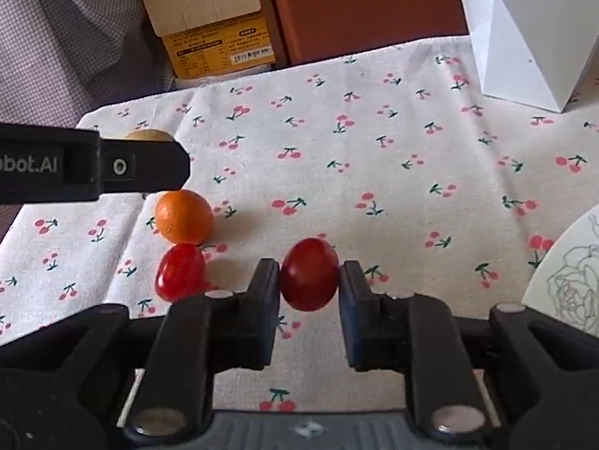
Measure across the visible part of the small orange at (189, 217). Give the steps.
True size ≈ 3.0 cm
Edge pixels: (154, 217), (213, 217)
Size in pixels = 213 - 154 = 59 px
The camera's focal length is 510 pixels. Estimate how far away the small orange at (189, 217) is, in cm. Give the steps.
Distance = focal length * true size / size in pixels = 510 * 3.0 / 59 = 25.9 cm
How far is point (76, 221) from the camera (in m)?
0.284
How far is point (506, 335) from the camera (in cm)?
7.7
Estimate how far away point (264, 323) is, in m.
0.095
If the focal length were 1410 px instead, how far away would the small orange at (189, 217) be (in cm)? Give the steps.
Distance = focal length * true size / size in pixels = 1410 * 3.0 / 59 = 71.7 cm
